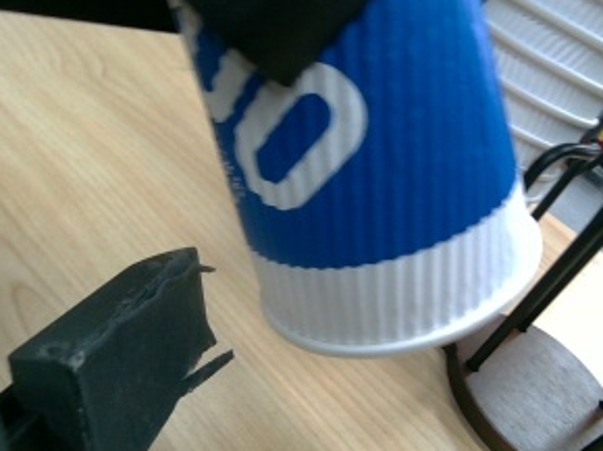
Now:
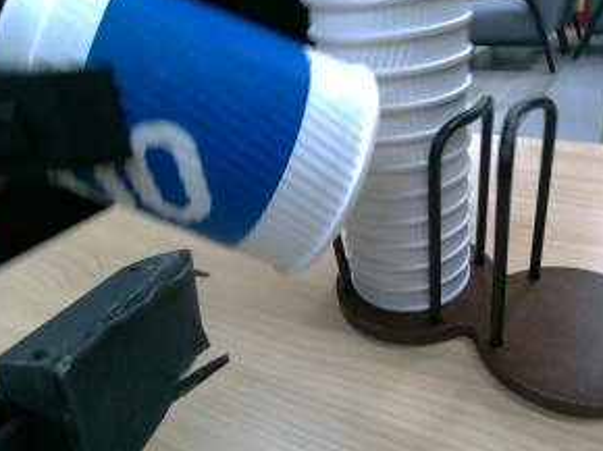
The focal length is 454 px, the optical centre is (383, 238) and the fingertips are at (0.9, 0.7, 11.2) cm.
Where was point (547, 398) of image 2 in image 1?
[499, 436]
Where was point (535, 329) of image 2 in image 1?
[509, 373]
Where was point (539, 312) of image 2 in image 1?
[517, 360]
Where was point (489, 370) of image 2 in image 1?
[451, 388]
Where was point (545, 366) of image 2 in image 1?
[508, 411]
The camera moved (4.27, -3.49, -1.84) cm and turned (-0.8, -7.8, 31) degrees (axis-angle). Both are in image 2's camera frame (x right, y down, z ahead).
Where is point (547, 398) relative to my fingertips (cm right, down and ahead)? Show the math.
Same point in image 1: (499, 436)
Lens distortion: small
Without the rotation = (499, 436) rotated by (0.8, 7.8, -31) degrees = (655, 331)
Parallax in x = 655 - 547 = 108 px
Pixels from centre = 655 - 383 = 272 px
Depth = (focal length * move right - pixels from centre * move ahead) / parallax = (454 * 4.27 - 272 * (-1.84)) / 108 = (1938.58 - (-500.48)) / 108 = 2439.06 / 108 = 22.6 cm
Right of the camera = (x - centre x) * depth / focal length = (547 - 383) * 22.6 / 454 = 8.2 cm
Down from the camera = (y - centre y) * depth / focal length = (398 - 238) * 22.6 / 454 = 8.0 cm
Offset = (right, down, depth) - fingertips = (8.2, 8.0, 22.6) - (0.9, 0.7, 11.2) = (7.3, 7.3, 11.4) cm
Between the fingers? no
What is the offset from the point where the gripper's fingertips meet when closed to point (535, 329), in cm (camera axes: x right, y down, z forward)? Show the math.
Same point in image 1: (509, 373)
Lens distortion: small
Without the rotation = (509, 373) rotated by (0.8, 7.8, -31) degrees = (629, 268)
Parallax in x = 629 - 535 = 94 px
Pixels from centre = 629 - 383 = 246 px
Depth = (focal length * move right - pixels from centre * move ahead) / parallax = (454 * 4.27 - 246 * (-1.84)) / 94 = (1938.58 - (-452.64)) / 94 = 2391.22 / 94 = 25.4 cm
Right of the camera = (x - centre x) * depth / focal length = (535 - 383) * 25.4 / 454 = 8.5 cm
Down from the camera = (y - centre y) * depth / focal length = (329 - 238) * 25.4 / 454 = 5.1 cm
Offset = (right, down, depth) - fingertips = (8.5, 5.1, 25.4) - (0.9, 0.7, 11.2) = (7.6, 4.4, 14.2) cm
Between the fingers? no
